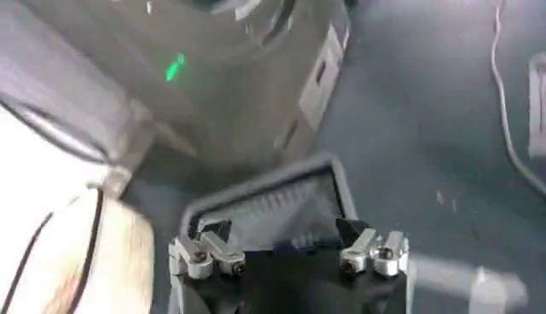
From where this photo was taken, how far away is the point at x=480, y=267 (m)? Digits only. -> 0.356
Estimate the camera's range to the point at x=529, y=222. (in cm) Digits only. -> 35.8
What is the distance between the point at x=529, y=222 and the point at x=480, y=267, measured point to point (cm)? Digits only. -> 8.5
